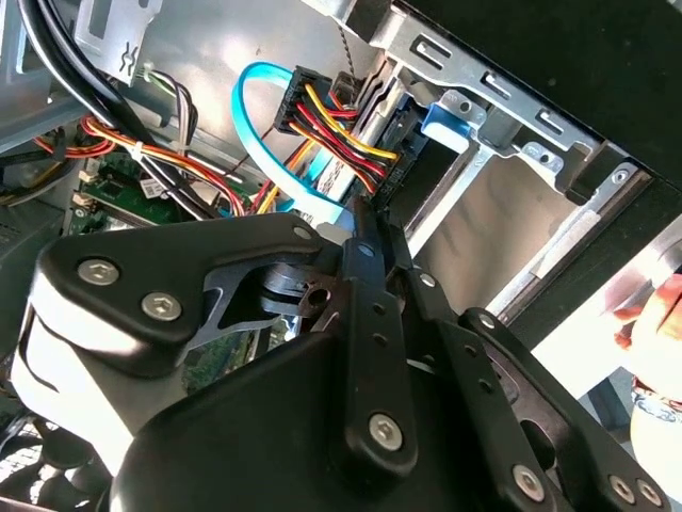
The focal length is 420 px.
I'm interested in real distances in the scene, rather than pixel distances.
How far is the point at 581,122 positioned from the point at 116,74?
0.230 metres

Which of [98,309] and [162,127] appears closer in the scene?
[98,309]

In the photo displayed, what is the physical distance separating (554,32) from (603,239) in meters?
0.074

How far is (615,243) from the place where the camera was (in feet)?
0.491

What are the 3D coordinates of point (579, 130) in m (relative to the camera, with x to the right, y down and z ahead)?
(0.077, -0.039, 0.134)

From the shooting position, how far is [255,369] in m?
0.075

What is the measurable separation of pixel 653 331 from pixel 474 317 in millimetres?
317

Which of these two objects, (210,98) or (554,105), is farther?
(210,98)

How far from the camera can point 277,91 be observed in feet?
0.957

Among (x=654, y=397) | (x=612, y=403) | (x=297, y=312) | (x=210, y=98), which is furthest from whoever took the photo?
(x=612, y=403)

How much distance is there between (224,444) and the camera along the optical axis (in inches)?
2.36

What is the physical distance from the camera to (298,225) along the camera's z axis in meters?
0.115

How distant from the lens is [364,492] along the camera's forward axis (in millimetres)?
62

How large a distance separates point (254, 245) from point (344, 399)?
0.045 meters

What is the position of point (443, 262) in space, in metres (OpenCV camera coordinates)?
(0.070, 0.006, 0.283)

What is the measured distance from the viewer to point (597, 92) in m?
0.123

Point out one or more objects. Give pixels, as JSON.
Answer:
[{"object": "blue cable", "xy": [241, 117]}, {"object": "disk", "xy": [333, 176]}]

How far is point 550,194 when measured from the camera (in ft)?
0.645
